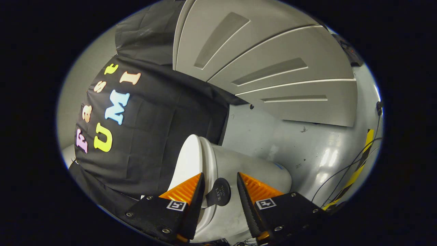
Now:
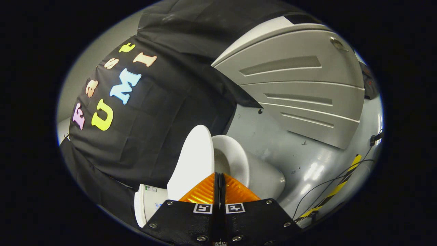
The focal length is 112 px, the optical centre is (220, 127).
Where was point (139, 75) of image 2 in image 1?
[127, 94]
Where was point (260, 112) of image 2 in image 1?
[252, 108]
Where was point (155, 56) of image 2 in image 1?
[139, 73]
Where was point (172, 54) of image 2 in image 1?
[154, 68]
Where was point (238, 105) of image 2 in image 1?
[230, 105]
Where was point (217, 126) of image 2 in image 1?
[213, 132]
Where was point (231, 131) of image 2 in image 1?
[227, 133]
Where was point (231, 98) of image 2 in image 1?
[222, 100]
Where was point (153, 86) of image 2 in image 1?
[143, 102]
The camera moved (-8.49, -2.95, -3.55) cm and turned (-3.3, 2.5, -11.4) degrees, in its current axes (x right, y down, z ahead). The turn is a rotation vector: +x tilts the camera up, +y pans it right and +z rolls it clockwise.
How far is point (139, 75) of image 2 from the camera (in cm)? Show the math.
In image 1: (127, 94)
Lens distortion: too large to triangulate
Estimated depth ≈ 82.6 cm
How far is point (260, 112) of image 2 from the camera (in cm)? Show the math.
In image 1: (252, 108)
Lens distortion: small
Corrected for the turn = (252, 108) rotated by (3.3, -2.5, 11.4) degrees = (251, 108)
Shift in x = 251 − 260 = -9 px, too small to triangulate
Estimated depth ≈ 83.8 cm
